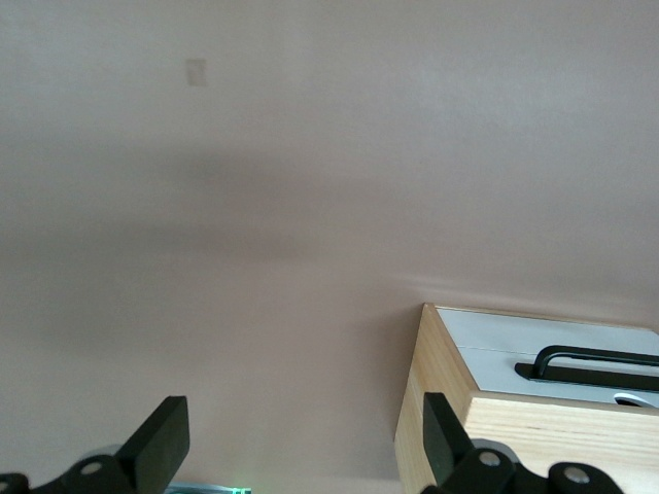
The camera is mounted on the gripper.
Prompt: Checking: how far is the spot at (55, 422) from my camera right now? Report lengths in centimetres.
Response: 63.0

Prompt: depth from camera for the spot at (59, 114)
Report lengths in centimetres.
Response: 48.3

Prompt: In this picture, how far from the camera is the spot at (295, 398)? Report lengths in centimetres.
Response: 61.9

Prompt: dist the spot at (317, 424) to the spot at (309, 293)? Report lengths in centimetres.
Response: 23.0

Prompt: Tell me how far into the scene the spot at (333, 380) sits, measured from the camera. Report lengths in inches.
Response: 24.0

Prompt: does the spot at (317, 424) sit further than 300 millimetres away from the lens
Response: Yes

